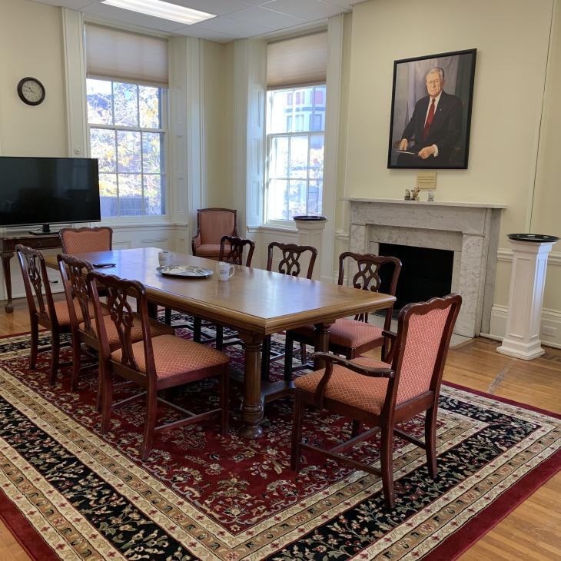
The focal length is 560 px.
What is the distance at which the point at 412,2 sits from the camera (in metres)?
5.01

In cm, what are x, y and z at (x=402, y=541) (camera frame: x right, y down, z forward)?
(46, 98, 209)

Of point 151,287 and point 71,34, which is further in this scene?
point 71,34

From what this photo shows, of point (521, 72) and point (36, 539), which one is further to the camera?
point (521, 72)

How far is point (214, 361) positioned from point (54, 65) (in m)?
4.42

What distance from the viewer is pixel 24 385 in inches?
138

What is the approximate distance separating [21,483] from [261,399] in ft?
3.92

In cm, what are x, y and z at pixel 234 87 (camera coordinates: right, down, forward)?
(-58, -242, 695)

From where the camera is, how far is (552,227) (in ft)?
14.5

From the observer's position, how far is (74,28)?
5766mm

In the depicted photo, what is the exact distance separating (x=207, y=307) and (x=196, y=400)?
0.86 m

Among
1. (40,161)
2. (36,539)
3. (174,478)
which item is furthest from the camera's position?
(40,161)

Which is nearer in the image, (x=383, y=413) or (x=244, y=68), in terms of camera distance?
(x=383, y=413)

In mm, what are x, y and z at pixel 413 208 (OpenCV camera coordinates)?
(1220, -661, 5113)

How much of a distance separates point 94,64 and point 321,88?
2.51m

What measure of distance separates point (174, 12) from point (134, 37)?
29.1 inches

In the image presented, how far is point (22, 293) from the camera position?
19.0 ft

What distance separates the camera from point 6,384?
3.52 metres

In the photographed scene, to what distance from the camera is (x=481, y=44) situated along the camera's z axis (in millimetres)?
4602

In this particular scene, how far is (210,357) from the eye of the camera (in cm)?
279

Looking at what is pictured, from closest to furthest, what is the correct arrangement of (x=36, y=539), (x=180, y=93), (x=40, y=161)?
(x=36, y=539) → (x=40, y=161) → (x=180, y=93)

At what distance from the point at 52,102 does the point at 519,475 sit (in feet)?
17.8

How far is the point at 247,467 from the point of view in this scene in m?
2.57
